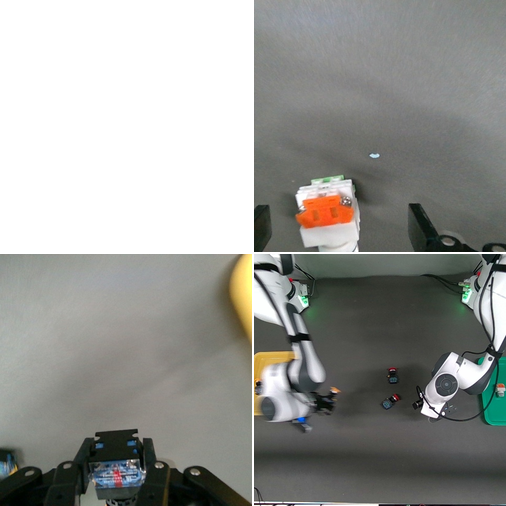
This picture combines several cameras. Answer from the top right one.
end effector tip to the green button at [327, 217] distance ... 0.020 meters.
